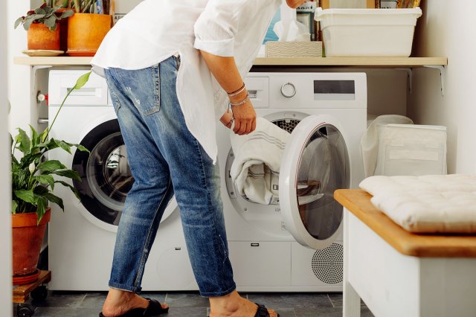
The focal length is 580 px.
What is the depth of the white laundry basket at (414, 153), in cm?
204.7
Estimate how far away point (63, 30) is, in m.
2.33
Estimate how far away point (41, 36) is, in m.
2.16
